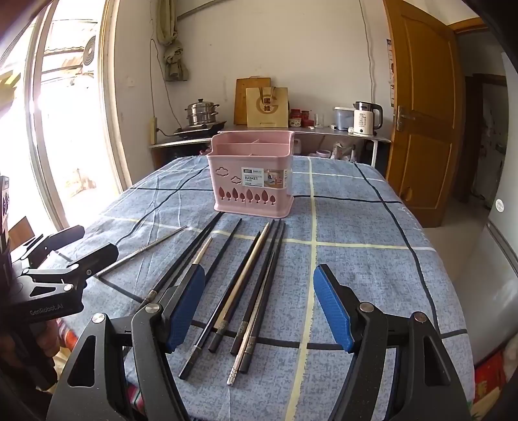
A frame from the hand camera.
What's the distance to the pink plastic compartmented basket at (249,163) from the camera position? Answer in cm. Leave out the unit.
31.6
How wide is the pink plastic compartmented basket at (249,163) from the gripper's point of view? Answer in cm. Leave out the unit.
14.3
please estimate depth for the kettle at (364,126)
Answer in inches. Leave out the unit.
41.7
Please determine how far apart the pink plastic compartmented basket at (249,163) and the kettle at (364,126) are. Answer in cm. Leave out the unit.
114.1
